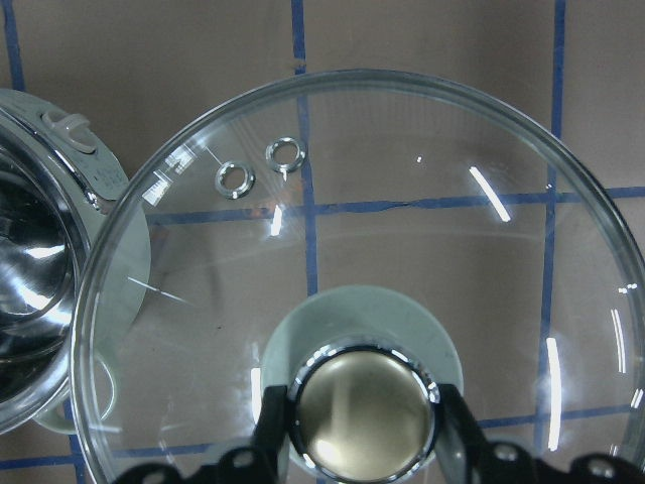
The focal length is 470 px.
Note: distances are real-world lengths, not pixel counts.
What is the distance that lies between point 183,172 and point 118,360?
0.091m

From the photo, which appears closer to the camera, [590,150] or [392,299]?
[392,299]

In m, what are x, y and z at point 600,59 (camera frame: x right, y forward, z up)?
(0.250, 0.426, 0.165)

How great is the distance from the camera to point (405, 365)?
137 millimetres

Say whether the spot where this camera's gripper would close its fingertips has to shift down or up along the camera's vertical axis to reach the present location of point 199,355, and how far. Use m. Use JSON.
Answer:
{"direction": "down", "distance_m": 0.040}

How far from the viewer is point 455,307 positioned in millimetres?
461

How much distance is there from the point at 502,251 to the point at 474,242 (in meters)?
0.030

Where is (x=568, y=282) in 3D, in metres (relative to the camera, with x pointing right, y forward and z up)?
(0.236, 0.456, -0.043)

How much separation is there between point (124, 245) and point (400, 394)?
0.138 metres

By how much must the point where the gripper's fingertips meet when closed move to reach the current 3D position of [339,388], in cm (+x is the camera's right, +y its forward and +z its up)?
(-0.8, -2.2, 1.6)

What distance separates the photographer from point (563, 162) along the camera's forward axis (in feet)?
0.628

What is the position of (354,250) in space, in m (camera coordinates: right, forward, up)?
(0.024, 0.442, -0.011)

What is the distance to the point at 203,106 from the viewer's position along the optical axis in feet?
1.344

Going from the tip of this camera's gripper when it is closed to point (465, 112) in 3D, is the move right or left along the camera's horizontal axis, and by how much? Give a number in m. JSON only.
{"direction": "right", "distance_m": 0.047}

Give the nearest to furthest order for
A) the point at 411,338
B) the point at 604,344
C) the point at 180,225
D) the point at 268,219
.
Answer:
the point at 411,338, the point at 180,225, the point at 268,219, the point at 604,344

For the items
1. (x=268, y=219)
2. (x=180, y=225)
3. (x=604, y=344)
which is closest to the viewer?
(x=180, y=225)

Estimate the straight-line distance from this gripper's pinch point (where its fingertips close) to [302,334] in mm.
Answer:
34

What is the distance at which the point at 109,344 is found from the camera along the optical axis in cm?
20.8

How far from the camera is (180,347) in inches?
15.52

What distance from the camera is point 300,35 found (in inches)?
15.90

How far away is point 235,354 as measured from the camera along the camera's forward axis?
408 mm

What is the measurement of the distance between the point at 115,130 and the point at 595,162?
1.457ft

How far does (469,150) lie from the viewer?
0.425 m

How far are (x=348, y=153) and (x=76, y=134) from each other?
0.708ft

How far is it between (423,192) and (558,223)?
5.36 inches

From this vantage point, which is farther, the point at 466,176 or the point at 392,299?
the point at 466,176

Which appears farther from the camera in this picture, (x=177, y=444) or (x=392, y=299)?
(x=177, y=444)
